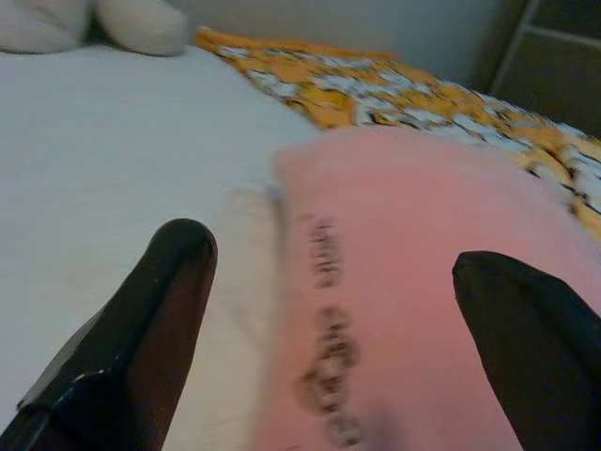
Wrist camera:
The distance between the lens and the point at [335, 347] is 0.18 metres.
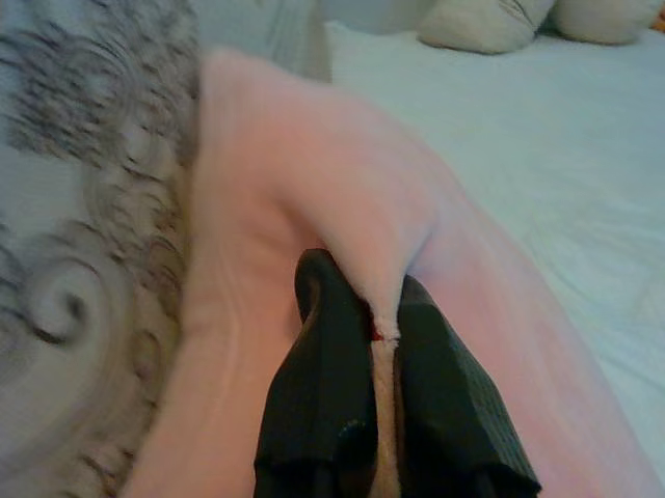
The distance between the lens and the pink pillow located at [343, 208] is 0.10 metres.
